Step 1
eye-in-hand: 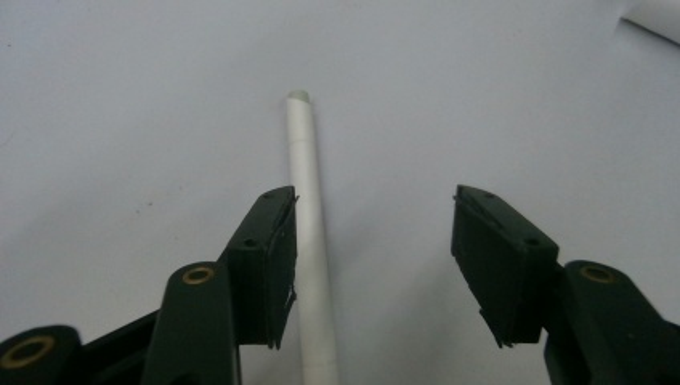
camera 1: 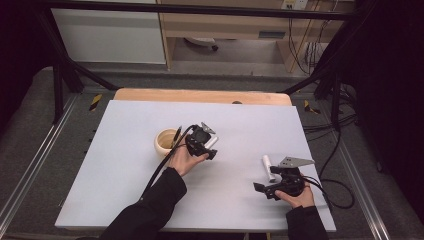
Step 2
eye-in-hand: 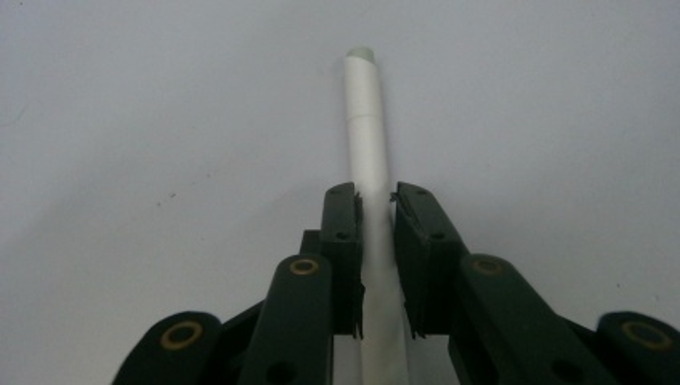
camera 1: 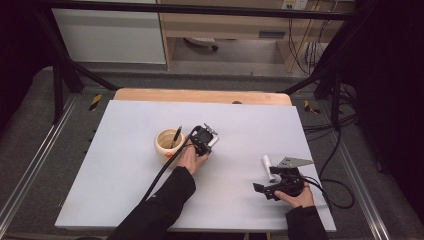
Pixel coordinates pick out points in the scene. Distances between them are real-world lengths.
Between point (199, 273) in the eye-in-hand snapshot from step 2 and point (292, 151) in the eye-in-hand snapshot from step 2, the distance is 54 mm.
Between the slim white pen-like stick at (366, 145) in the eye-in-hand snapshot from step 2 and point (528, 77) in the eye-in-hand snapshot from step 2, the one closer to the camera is the slim white pen-like stick at (366, 145) in the eye-in-hand snapshot from step 2.
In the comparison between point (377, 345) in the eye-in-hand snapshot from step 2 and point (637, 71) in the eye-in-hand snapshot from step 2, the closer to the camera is point (377, 345) in the eye-in-hand snapshot from step 2.
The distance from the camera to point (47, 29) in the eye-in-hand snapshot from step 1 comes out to 193 mm.
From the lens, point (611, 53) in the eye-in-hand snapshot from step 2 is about 124 mm away.
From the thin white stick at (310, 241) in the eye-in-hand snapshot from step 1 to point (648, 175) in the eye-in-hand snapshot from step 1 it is 157 mm.
